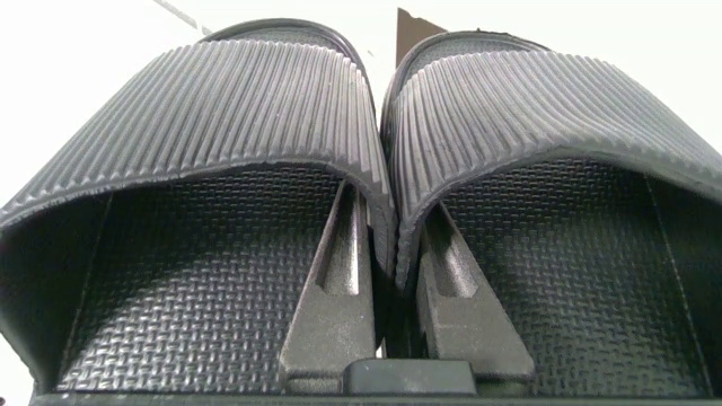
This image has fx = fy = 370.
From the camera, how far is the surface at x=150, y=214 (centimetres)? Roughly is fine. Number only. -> 14
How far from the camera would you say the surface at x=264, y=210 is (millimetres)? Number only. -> 143
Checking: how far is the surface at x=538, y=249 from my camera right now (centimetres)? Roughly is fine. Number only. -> 14
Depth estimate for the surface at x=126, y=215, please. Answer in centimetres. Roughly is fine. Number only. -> 14
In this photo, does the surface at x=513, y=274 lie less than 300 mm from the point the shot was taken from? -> Yes
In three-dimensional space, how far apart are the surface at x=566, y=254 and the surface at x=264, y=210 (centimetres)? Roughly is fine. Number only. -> 11
